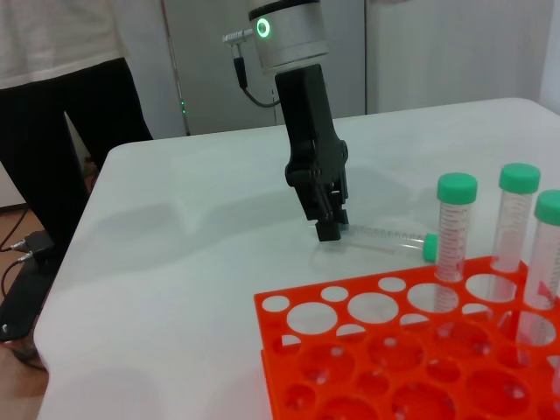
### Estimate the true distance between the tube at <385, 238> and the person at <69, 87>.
91.5 centimeters

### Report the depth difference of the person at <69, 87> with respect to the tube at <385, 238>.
66.6 centimeters

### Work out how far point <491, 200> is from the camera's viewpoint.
53.4 centimeters

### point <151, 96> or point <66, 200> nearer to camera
Point <66, 200>

